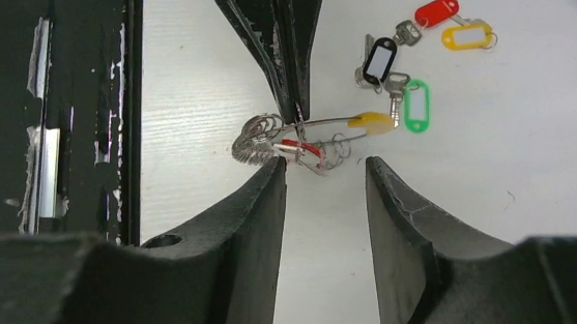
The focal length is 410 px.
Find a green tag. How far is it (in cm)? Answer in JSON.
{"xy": [416, 105], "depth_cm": 35.9}
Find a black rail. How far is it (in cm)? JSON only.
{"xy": [73, 76], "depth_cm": 33.2}
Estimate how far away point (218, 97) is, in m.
0.343
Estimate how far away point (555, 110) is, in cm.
37.2
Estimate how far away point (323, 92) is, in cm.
35.3
